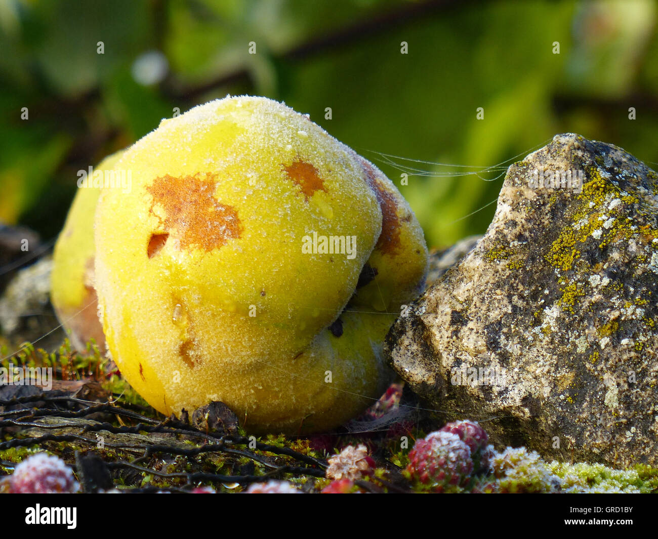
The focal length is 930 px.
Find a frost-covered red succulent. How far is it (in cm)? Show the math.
Location: (440, 462)
Endpoints: (407, 468), (470, 457)
Size in the image = √((470 − 407)² + (468 − 457)²) = 64 px
True size ≈ 1.4 cm
Depth = focal length × true size ÷ size in the image = 930 × 1.4 ÷ 64 = 20.3 cm
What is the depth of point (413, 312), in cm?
24.4
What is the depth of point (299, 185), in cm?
22.8
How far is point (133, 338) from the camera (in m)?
0.231
